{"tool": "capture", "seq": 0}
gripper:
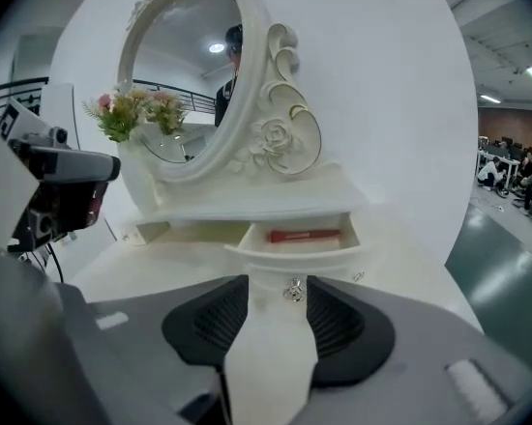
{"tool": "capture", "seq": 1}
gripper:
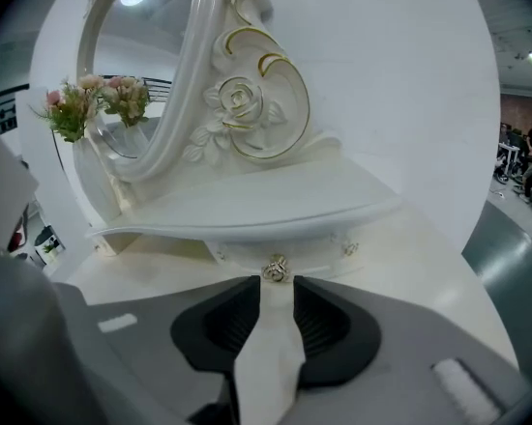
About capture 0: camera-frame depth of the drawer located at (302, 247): 24 cm
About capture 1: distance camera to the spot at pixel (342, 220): 9 cm
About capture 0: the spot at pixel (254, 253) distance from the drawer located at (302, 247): 10 cm
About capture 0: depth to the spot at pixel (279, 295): 18 cm
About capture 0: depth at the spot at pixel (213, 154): 30 cm
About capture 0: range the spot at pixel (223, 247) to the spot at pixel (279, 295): 18 cm
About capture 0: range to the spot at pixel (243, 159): 31 cm
